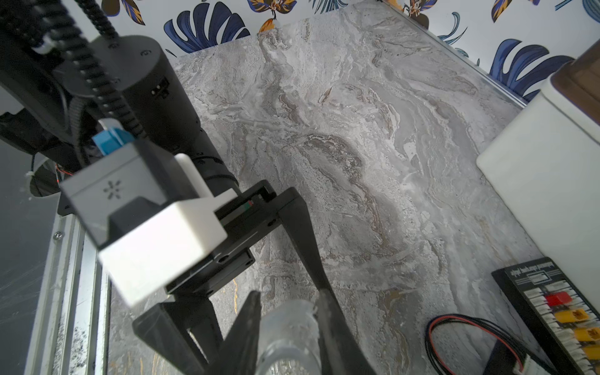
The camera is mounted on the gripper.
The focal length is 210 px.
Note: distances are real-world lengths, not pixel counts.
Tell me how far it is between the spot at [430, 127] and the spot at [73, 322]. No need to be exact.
58cm
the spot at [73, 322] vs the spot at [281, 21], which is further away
the spot at [281, 21]
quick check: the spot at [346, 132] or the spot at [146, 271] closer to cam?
the spot at [146, 271]
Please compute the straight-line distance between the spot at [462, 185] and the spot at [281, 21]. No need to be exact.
59cm
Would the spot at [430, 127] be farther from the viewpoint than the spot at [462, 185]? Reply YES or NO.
YES
